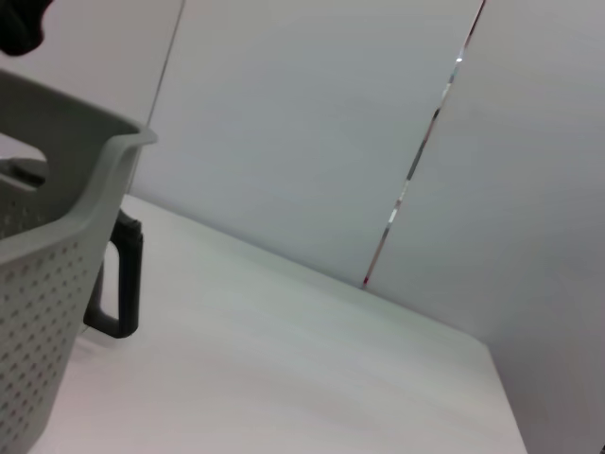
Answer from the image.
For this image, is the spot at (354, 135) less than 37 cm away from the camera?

nope

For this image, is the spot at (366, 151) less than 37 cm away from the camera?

nope

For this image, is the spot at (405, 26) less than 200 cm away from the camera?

yep

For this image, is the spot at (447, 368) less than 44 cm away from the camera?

nope

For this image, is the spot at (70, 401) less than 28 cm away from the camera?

nope

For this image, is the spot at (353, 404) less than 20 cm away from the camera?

nope

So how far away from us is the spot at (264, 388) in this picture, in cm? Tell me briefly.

It's roughly 47.7 cm from the lens.

